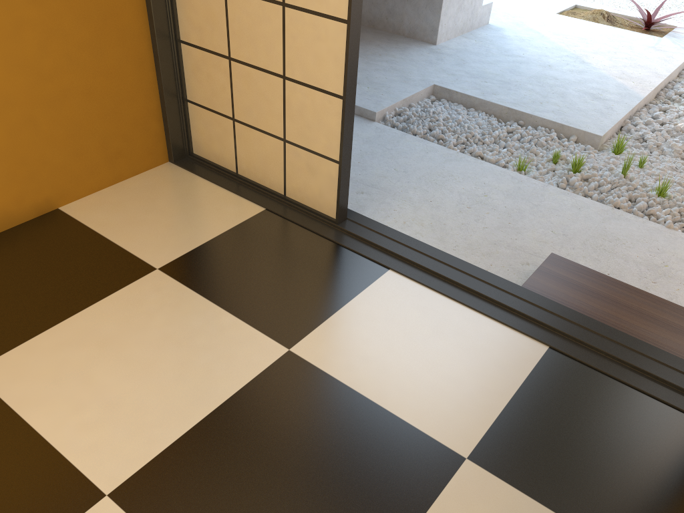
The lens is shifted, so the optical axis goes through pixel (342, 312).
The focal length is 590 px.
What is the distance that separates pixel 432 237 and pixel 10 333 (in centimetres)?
176

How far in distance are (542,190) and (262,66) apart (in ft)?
5.38

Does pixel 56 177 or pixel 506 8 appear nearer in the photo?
pixel 56 177

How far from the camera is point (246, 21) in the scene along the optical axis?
2275mm

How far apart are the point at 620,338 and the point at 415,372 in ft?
2.52

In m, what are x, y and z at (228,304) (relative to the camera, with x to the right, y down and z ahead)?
(-0.40, -0.03, 2.10)

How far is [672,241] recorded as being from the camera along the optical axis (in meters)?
2.84

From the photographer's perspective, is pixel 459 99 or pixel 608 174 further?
pixel 459 99

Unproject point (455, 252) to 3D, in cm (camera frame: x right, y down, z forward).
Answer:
(51, -27, 266)

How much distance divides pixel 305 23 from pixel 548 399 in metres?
1.54

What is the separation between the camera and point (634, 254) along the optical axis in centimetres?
273

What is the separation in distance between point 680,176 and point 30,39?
333cm

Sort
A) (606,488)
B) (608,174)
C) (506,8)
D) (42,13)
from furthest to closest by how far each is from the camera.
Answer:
(506,8) > (608,174) > (42,13) > (606,488)

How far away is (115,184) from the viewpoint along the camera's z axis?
2.69 m

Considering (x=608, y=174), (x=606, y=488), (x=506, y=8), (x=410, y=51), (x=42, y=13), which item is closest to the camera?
(x=606, y=488)

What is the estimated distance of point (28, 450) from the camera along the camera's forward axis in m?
1.59

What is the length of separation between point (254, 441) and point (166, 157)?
68.6 inches

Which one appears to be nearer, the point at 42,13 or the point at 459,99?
the point at 42,13

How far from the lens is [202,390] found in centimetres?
179

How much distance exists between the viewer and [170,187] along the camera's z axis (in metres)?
2.69

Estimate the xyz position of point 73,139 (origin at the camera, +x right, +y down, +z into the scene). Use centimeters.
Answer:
(-110, -71, 243)

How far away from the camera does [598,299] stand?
229 cm

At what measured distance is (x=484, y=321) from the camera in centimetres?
211
